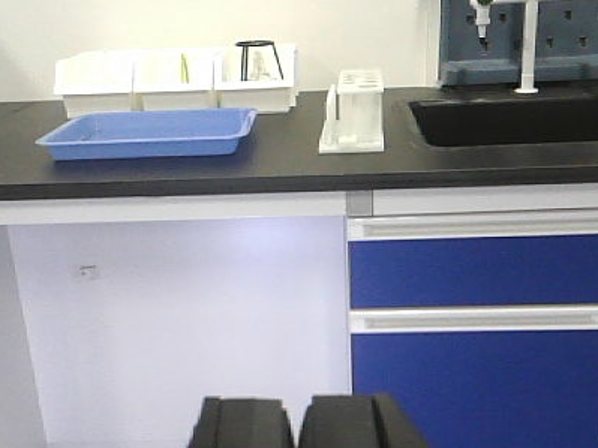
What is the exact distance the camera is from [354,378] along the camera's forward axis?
1.135 metres

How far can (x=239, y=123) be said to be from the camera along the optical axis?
1342mm

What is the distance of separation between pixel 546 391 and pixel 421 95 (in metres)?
0.707

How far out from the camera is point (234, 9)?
1.672 m

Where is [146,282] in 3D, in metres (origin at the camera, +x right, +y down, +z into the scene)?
(-0.306, 0.119, 1.497)

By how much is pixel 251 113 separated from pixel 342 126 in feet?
0.717

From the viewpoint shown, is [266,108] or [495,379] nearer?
[495,379]

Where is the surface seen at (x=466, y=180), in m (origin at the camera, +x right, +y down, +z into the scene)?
(0.226, -0.057, 1.006)

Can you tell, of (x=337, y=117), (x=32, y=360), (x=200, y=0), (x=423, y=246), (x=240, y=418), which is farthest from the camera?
(x=200, y=0)

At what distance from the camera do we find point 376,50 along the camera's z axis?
66.04 inches

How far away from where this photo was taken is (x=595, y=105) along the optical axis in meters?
1.469

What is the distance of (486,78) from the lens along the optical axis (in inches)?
61.95

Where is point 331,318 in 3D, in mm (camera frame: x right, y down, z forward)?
(68, 193, 1501)

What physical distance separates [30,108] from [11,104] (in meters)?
0.091

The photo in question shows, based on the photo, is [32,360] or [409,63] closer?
[32,360]

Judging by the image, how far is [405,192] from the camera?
40.42 inches

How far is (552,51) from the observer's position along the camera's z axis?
1.622 m

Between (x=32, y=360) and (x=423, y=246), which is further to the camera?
(x=32, y=360)

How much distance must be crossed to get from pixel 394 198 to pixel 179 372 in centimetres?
73.8

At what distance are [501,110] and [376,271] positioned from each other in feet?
1.896

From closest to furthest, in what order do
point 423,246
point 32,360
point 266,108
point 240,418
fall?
point 240,418 < point 423,246 < point 266,108 < point 32,360

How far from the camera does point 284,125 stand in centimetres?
134.5

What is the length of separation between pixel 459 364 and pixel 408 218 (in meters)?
0.246
